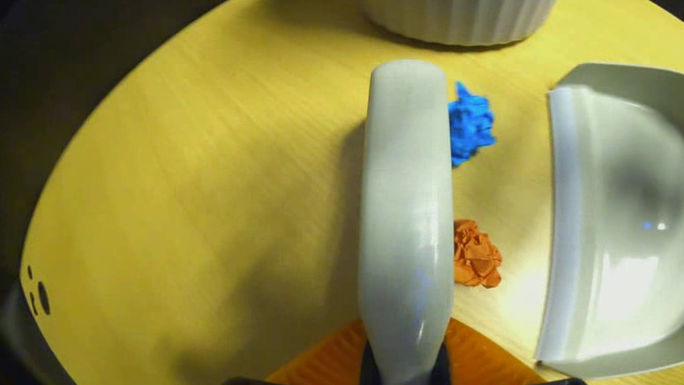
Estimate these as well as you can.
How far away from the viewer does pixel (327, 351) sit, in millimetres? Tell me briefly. It's 104 mm away.
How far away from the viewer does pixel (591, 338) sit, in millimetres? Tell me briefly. It's 109 mm away.
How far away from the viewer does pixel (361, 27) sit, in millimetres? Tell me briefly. It's 218 mm away.
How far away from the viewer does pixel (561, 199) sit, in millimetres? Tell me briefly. It's 142 mm away.
